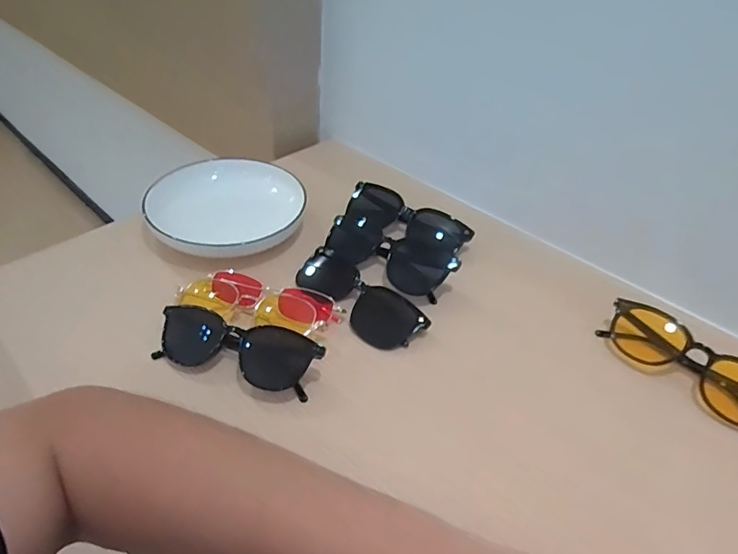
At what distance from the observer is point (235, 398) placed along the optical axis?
369mm

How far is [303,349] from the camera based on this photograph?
38.3 cm

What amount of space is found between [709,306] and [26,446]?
68.4 cm

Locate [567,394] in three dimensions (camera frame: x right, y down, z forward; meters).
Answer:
(0.181, 0.108, 0.463)

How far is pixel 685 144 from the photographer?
609 millimetres

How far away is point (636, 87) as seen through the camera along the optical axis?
0.61m

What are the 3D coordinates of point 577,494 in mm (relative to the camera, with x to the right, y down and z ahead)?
(154, 162, 374)

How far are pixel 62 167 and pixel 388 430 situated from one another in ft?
8.65

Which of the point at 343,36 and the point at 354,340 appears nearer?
the point at 354,340

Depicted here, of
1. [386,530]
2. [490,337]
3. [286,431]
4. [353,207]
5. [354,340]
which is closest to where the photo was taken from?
[386,530]

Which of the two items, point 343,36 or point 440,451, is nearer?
point 440,451

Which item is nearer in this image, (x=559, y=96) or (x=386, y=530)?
(x=386, y=530)

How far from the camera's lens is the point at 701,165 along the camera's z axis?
605 millimetres

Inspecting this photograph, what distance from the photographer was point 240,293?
44.2cm

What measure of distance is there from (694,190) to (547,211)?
0.16m

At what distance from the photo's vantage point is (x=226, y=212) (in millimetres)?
541

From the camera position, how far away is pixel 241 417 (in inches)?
13.79

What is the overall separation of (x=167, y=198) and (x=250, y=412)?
27.4cm

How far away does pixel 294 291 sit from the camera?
0.44 m

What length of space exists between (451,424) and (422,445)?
34 mm

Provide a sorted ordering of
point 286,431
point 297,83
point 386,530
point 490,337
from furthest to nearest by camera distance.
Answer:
1. point 297,83
2. point 490,337
3. point 286,431
4. point 386,530

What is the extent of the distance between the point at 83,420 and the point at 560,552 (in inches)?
12.17

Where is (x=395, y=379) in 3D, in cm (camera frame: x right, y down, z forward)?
(2.1, 8.6, 40.8)
